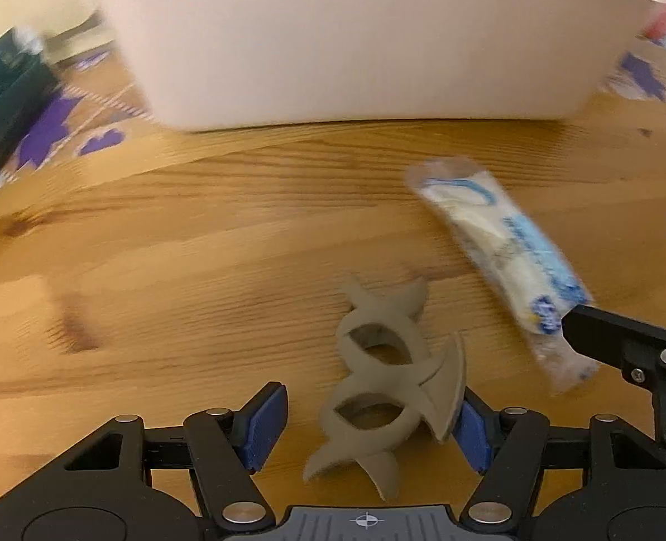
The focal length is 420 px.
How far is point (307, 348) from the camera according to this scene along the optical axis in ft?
0.60

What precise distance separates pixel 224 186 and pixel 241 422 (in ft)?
0.47

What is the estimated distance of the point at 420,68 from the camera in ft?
0.59

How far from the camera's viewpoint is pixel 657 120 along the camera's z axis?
0.844 feet

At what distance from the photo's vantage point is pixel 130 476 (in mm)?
67

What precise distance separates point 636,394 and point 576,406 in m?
0.04

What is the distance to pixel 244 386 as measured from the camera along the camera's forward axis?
0.18 m

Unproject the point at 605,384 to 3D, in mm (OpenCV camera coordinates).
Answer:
(139, 57, 173)

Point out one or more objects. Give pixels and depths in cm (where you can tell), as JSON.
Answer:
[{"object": "hair clip", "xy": [392, 390]}, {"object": "bench", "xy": [146, 239], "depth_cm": 20.3}]

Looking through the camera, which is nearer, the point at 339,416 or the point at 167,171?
the point at 339,416

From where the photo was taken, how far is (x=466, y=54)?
168 millimetres

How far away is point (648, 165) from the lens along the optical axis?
0.24 m

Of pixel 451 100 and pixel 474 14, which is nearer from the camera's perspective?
pixel 474 14

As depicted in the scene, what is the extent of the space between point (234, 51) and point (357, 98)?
68mm

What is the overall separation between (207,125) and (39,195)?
0.12m

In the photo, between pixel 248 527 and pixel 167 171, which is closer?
pixel 248 527

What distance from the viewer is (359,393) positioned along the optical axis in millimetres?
149

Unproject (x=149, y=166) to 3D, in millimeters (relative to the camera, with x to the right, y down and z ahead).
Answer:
(-106, -61, 217)
